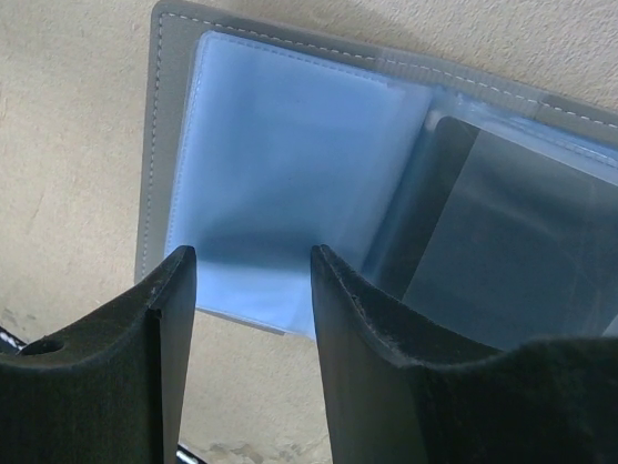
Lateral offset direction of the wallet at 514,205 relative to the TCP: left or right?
From what I can see, right.

